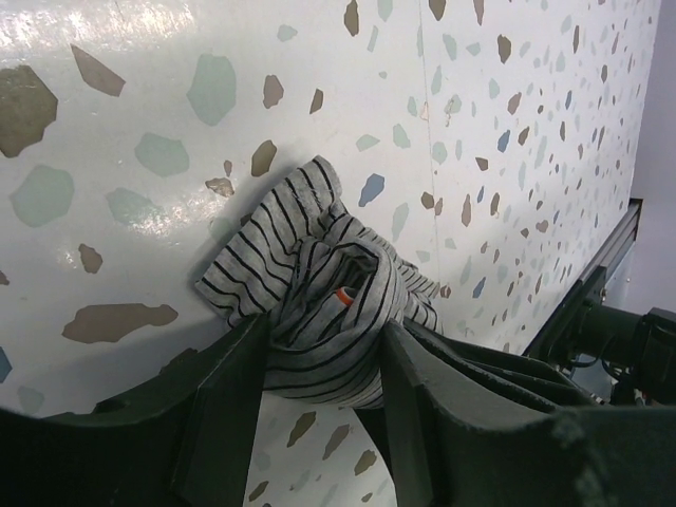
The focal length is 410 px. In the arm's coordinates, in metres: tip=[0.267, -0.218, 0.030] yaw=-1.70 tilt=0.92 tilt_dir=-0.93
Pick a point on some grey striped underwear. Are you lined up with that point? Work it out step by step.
Grey striped underwear: at (303, 264)
Where the gripper would land if lowered vertically: (322, 324)
Gap right in the picture ≈ -0.001 m
Gap up in the picture ≈ 0.020 m
Picture right, in the arm's axes = (cos(yaw), sin(yaw)) = (cos(-1.70), sin(-1.70)) = (-0.129, -0.992)
Picture up, in the arm's axes = (-sin(yaw), cos(yaw)) = (0.992, -0.129)
Move = gap right * picture right + gap up * picture up = -0.001 * (-0.129, -0.992) + 0.020 * (0.992, -0.129) = (0.020, -0.002) m
New position = tip + move = (0.267, -0.218) + (0.020, -0.002) = (0.287, -0.220) m
Length of the move = sqrt(0.020^2 + (-0.002)^2) = 0.02010 m
Lined up (within 0.02 m)? 0.02010 >= 0.02, so no
